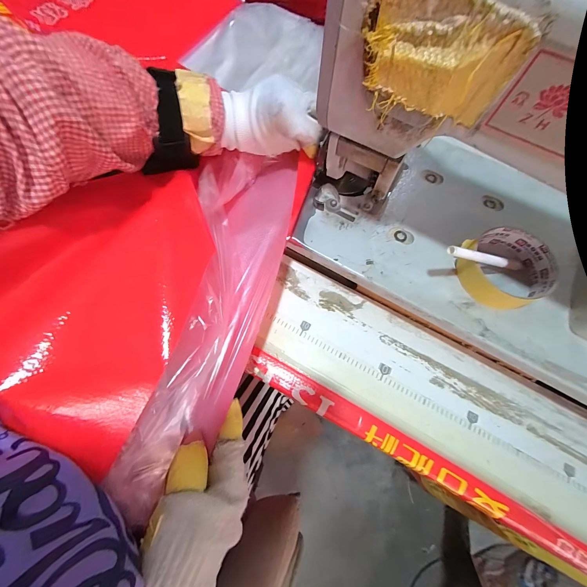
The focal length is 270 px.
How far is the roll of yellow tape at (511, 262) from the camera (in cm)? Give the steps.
Edge pixels: (462, 287), (550, 250)
Actual size ~ 9.8 cm
Size in pixels = sqrt((550 - 462)**2 + (287 - 250)**2) = 95 px
Depth = focal length * actual size / size in pixels = 270 * 9.8 / 95 = 27.9 cm
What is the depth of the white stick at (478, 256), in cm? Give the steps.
Edge pixels: (447, 250), (508, 264)
Actual size ~ 5.9 cm
Size in pixels = sqrt((508 - 447)**2 + (264 - 250)**2) = 63 px
Depth = focal length * actual size / size in pixels = 270 * 5.9 / 63 = 25.3 cm
